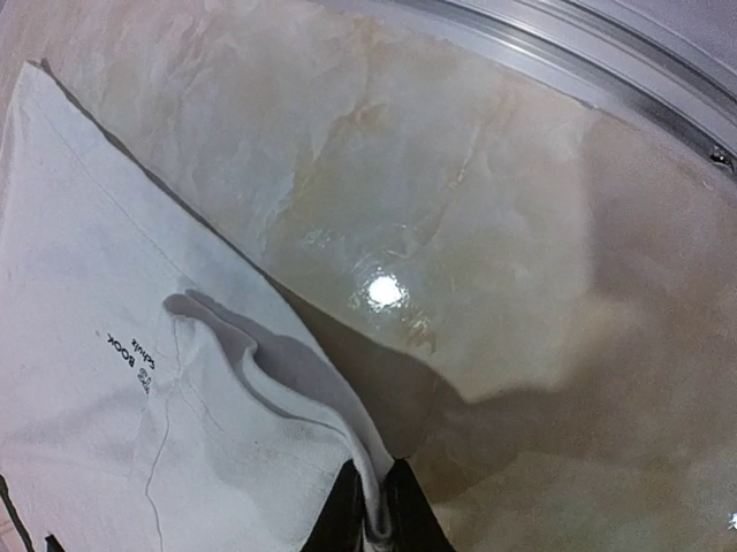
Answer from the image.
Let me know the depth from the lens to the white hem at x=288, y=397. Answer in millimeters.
106 millimeters, roughly.
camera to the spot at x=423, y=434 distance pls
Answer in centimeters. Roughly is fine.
Somewhere near 11 centimeters.
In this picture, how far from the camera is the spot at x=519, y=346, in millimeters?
Looks like 96 millimeters.
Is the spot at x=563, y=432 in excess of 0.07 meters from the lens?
Yes
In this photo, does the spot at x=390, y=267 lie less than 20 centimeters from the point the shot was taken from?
Yes
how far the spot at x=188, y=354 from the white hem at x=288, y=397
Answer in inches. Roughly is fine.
I get 2 inches.
